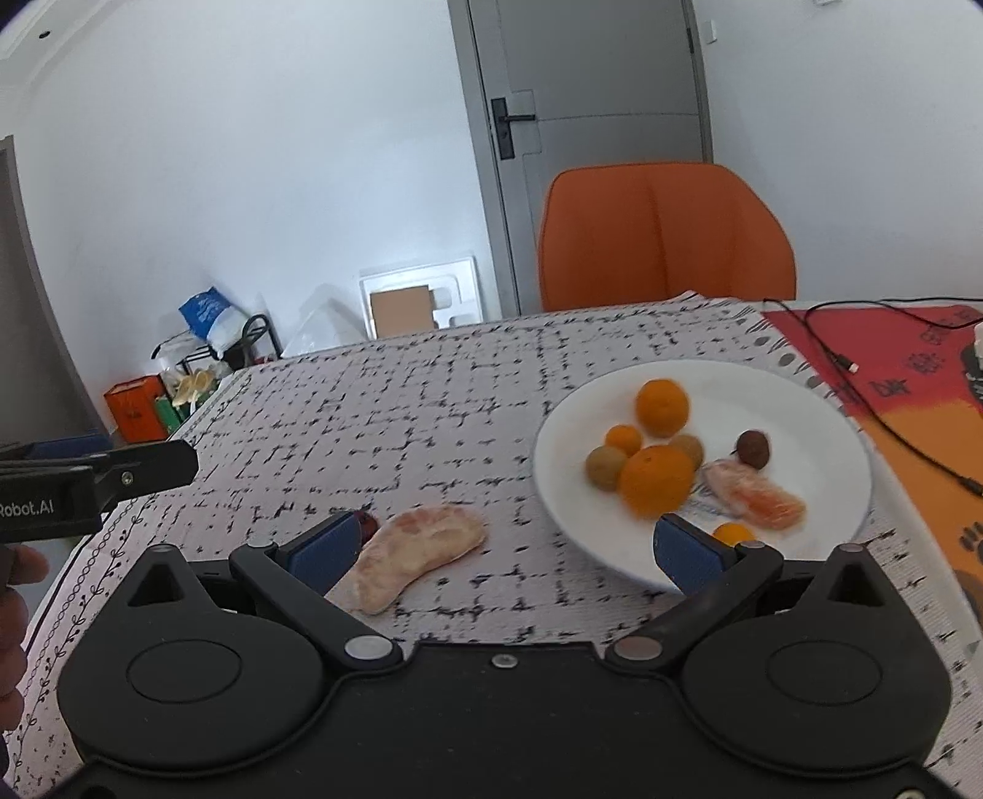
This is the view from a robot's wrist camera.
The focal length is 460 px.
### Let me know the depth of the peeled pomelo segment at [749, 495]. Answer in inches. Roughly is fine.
Approx. 9 inches.

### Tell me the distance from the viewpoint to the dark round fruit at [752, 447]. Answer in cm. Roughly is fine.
Approx. 26 centimeters.

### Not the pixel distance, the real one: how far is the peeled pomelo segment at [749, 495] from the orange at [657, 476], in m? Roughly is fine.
Approx. 0.06 meters.

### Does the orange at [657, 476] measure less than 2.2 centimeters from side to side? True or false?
False.

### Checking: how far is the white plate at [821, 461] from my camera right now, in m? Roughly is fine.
Approx. 0.24 meters.

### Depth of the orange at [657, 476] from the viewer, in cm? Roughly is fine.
Approx. 23 centimeters.

